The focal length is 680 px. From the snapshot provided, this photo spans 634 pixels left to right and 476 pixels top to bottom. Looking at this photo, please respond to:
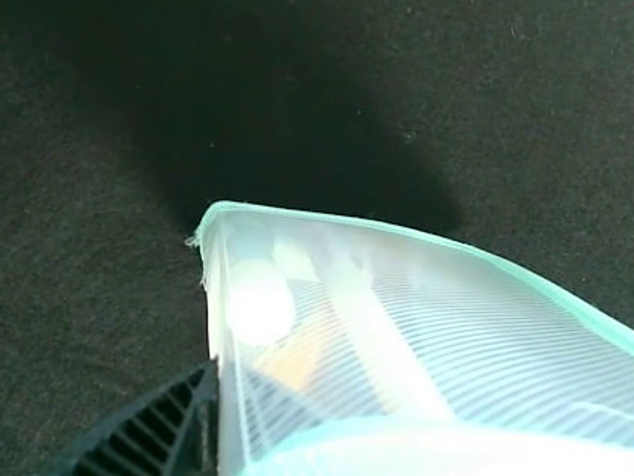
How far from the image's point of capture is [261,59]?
0.22 meters

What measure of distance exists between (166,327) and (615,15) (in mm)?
187

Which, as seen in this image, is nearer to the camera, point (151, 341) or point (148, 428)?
point (148, 428)

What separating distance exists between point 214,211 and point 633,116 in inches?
5.96

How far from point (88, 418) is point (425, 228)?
0.13 metres

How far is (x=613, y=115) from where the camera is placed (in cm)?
25.2

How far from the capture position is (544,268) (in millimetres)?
256

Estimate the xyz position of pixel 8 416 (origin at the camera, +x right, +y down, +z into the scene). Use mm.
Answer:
(-104, 60, 222)

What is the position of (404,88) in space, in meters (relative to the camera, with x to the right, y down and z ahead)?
(0.029, -0.050, 0.235)

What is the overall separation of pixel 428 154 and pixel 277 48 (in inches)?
2.45

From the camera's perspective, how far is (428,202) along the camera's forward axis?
0.24 meters

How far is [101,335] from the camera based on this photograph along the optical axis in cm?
22.5

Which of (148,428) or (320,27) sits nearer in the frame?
(148,428)

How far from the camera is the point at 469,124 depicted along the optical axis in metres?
0.24

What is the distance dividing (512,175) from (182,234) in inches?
4.60

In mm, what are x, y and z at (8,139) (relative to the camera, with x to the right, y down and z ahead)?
(-97, -31, 211)

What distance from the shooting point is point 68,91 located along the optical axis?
213mm

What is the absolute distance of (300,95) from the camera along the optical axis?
22.8 cm

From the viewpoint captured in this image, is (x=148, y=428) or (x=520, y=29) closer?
(x=148, y=428)

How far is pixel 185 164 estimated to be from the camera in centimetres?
22.4

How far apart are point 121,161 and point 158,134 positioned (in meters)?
0.01
